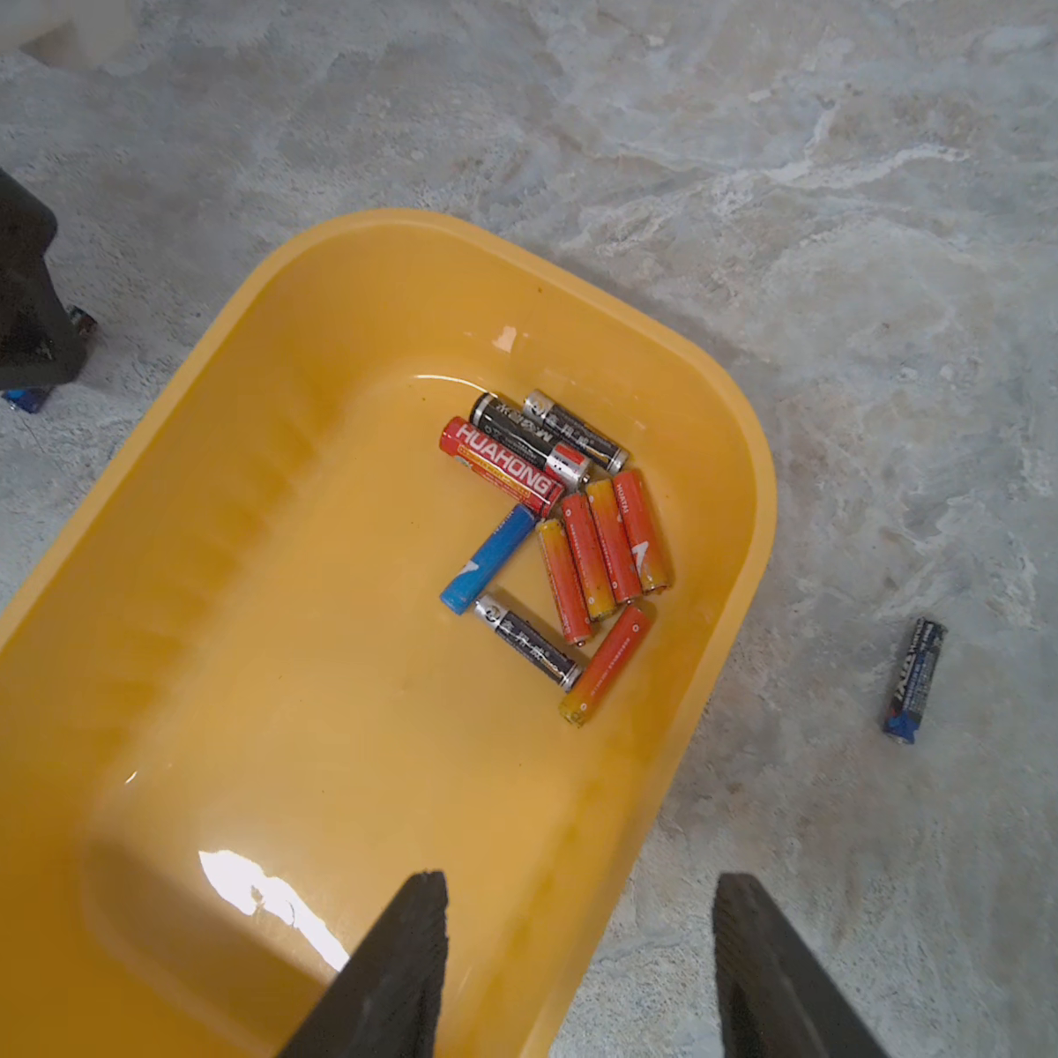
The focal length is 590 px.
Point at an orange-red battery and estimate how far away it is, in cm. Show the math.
Position in the image: (630, 482)
Endpoints: (626, 472), (659, 590)
Span in the image = sqrt((659 - 626)^2 + (590 - 472)^2) = 123 px
Actual span: about 4.3 cm
Depth = focal length * actual span / span in the image = 590 * 4.3 / 123 = 20.6 cm
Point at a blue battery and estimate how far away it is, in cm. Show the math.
Position in the image: (507, 538)
Endpoints: (449, 607), (529, 510)
Span in the image = sqrt((529 - 449)^2 + (607 - 510)^2) = 126 px
Actual span: about 4.4 cm
Depth = focal length * actual span / span in the image = 590 * 4.4 / 126 = 20.6 cm
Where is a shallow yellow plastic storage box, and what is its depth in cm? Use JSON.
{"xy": [225, 733], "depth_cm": 21.1}
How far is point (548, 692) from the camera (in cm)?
21.6
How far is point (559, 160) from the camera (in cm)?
26.8
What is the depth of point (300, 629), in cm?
22.0
